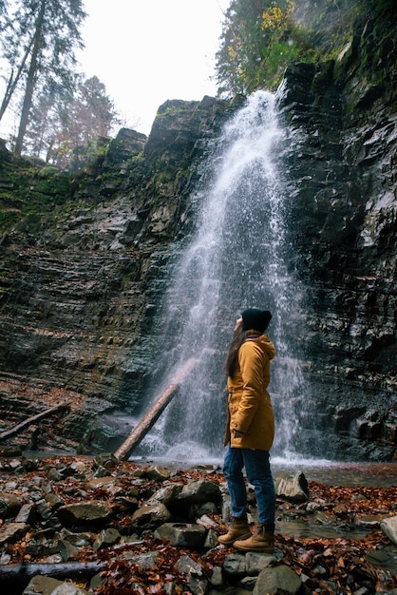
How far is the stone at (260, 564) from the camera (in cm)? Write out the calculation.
Edges: (245, 561), (277, 561)
Actual span ≈ 24.3 cm
Apparent span = 277 − 245 = 32 px
Focal length ≈ 330 px
Depth = focal length × actual span ÷ apparent span = 330 × 24.3 ÷ 32 = 250.6 cm
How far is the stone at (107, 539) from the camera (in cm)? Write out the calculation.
Edges: (93, 545), (120, 535)
Actual span ≈ 27.4 cm
Apparent span = √((120 − 93)² + (545 − 535)²) = 29 px
Depth = focal length × actual span ÷ apparent span = 330 × 27.4 ÷ 29 = 311.8 cm
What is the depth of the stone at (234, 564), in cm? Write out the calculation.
Edges: (234, 552), (234, 577)
Actual span ≈ 18.7 cm
Apparent span = 577 − 552 = 25 px
Depth = focal length × actual span ÷ apparent span = 330 × 18.7 ÷ 25 = 246.8 cm
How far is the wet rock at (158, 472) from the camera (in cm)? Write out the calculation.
Edges: (146, 470), (170, 476)
Actual span ≈ 37.5 cm
Apparent span = √((170 − 146)² + (476 − 470)²) = 25 px
Depth = focal length × actual span ÷ apparent span = 330 × 37.5 ÷ 25 = 495.0 cm
